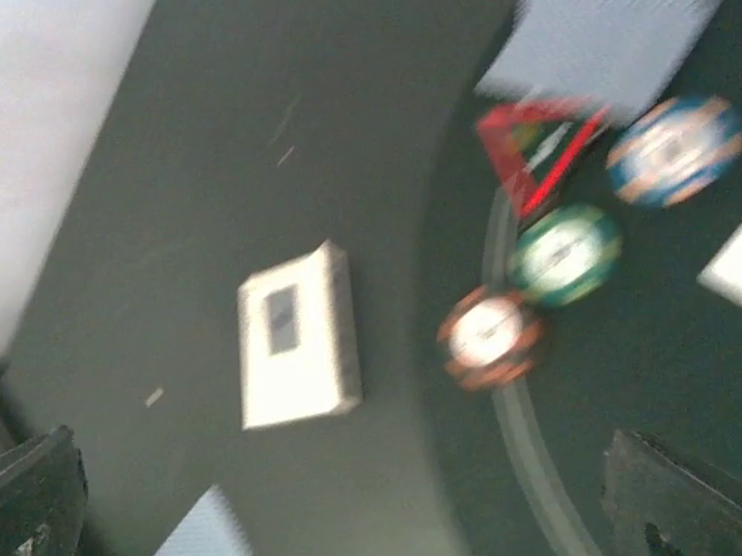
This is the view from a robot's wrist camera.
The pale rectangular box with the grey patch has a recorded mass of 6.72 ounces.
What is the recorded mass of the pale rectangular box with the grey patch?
The recorded mass of the box is 6.72 ounces.
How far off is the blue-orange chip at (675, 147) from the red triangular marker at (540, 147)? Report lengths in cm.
5.8
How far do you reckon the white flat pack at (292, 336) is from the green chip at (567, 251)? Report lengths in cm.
15.6
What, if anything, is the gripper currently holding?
Nothing at all
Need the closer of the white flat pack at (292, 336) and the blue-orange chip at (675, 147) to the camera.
blue-orange chip
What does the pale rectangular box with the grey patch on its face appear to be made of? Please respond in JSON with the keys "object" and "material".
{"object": "pale rectangular box", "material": "cardboard"}
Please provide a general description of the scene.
The blurred photograph looks down on a dark surface bearing a pale box, several round chips in different colours and a red triangular item. Other pale, flat-looking items are partly visible near the edges. Dark gripper fingers appear at the lower left and lower right.
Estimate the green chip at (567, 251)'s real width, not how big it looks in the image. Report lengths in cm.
5.0
